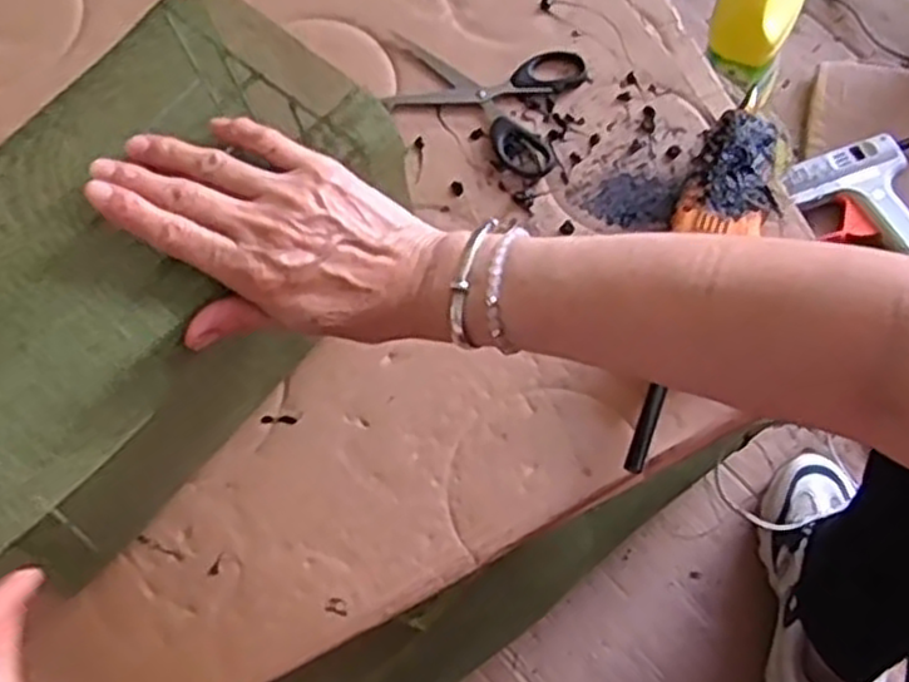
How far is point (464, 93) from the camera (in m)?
0.598
